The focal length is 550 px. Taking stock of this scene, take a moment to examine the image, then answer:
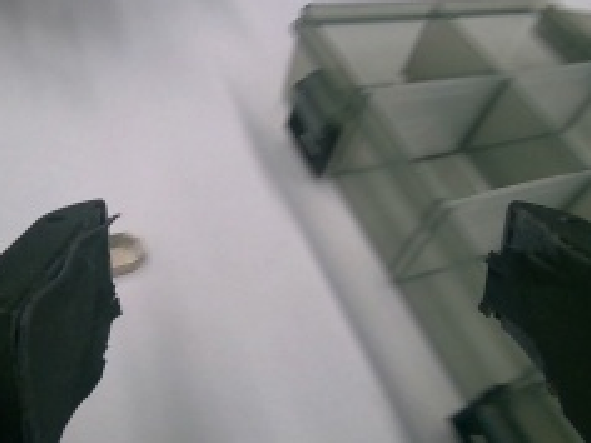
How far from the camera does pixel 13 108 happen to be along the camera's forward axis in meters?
0.20

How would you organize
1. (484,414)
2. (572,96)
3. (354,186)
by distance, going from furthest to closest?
(572,96), (354,186), (484,414)

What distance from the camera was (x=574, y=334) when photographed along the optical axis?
3.27 inches

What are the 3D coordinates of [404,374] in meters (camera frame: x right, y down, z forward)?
(0.032, 0.046, 0.169)

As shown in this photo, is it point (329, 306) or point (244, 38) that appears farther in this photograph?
point (244, 38)

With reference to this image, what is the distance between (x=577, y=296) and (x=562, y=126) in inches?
7.86

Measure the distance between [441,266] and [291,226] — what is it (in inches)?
2.21

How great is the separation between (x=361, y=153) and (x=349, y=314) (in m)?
0.05

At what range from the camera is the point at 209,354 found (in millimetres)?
157

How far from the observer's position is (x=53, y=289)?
0.07m

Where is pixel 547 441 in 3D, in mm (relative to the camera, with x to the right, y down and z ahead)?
(56, 49, 128)

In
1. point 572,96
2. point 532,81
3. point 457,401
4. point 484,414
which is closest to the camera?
point 484,414

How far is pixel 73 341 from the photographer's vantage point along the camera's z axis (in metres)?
0.07

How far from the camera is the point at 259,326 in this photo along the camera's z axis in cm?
16.6

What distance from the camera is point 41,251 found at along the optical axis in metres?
0.07

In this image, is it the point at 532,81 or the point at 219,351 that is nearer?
the point at 219,351

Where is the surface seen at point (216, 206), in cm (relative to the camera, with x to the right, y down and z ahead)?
(-2.8, -0.5, 19.0)

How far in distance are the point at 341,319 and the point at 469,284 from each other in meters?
0.04

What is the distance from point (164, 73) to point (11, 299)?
181 millimetres

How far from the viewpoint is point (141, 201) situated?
18.4 cm

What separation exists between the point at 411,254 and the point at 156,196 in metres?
0.09

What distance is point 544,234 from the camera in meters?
0.09
